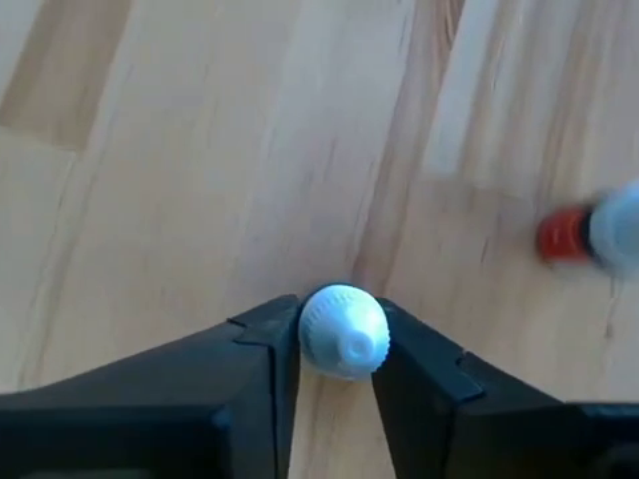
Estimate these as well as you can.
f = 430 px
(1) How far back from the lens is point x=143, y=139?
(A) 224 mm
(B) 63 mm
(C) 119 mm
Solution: C
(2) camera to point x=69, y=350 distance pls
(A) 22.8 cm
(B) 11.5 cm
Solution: B
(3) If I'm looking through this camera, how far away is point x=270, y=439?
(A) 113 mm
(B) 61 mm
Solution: B
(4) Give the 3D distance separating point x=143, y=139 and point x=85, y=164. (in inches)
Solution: 0.7 in
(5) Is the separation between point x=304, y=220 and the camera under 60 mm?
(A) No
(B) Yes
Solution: A
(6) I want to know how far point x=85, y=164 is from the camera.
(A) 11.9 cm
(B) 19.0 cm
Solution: A
